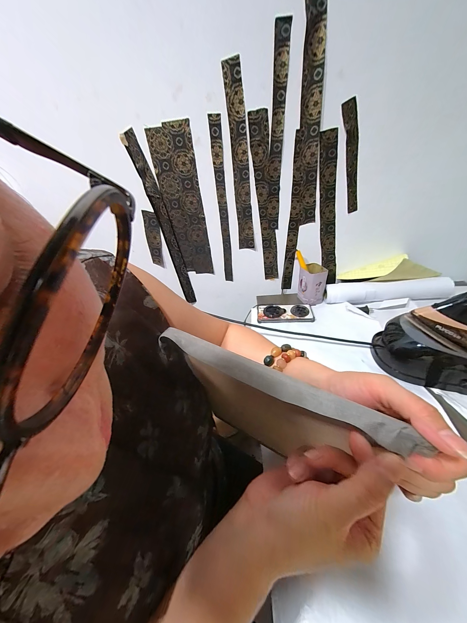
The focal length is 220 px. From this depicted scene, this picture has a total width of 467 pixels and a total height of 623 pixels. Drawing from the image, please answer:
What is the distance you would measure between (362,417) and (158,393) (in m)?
0.20

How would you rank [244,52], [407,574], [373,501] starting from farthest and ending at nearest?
[244,52]
[407,574]
[373,501]

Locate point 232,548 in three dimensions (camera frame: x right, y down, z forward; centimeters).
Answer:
(-0.1, 18.1, 16.8)

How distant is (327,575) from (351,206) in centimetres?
75.8

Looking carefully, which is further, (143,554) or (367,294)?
(367,294)

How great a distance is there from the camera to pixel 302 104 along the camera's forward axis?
52.2cm

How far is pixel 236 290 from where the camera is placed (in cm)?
80.5

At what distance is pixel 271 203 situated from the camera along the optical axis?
0.64 m

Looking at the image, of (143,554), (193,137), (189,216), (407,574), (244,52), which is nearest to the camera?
(143,554)

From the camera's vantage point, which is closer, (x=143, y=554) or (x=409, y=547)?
(x=143, y=554)

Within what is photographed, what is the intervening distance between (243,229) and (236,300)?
25.0cm

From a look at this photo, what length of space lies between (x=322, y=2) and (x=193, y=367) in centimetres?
73.9

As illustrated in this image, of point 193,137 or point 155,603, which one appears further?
point 193,137

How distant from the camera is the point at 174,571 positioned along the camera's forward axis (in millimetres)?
219

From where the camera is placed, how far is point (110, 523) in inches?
6.91

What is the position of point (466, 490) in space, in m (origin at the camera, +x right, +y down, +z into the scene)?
(0.330, 0.253, 0.312)

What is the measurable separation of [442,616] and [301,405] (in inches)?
12.50

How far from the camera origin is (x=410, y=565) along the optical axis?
0.896 feet

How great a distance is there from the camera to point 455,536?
0.940ft

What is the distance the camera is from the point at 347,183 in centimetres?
60.3

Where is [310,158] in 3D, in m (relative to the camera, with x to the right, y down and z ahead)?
(0.200, -0.398, 0.573)

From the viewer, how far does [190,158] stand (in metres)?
0.58

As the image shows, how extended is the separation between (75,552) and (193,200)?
695mm
